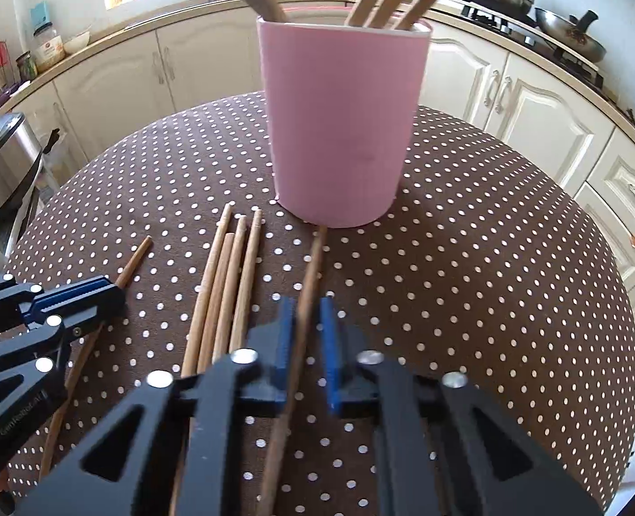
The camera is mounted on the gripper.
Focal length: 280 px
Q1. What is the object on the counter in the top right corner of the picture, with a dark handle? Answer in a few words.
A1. a metal pan

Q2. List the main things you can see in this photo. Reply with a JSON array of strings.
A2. ["pink cup", "wooden sticks", "round table", "polka dot tablecloth", "gripper jaws", "kitchen cabinets", "countertop", "stove", "pan", "jar"]

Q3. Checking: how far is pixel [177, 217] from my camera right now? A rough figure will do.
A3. 16 centimetres

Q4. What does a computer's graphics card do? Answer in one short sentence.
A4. It processes and produces the images shown on the screen.

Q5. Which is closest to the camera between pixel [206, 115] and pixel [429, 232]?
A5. Pixel [429, 232]

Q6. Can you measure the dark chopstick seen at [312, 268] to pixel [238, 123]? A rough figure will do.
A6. 17 centimetres

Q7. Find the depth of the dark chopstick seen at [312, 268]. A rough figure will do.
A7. 14 centimetres

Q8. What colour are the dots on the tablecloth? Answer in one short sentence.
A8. The dots on the tablecloth are white.

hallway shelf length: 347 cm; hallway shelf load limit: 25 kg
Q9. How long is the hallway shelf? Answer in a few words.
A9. 347 cm

